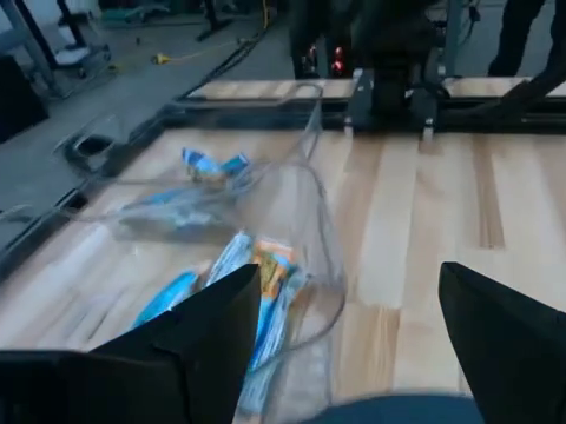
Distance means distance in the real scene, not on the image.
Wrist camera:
[INFO] spatial distance point (369, 143) to point (506, 381): 464 mm.
[INFO] lens-to-point (369, 143) distance: 512 mm.
[INFO] farthest of point (506, 381) and point (136, 230): Point (136, 230).
[INFO] point (331, 128) distance from viewpoint: 555 mm.
[INFO] farther target (point (561, 322), point (145, 277)): Point (145, 277).
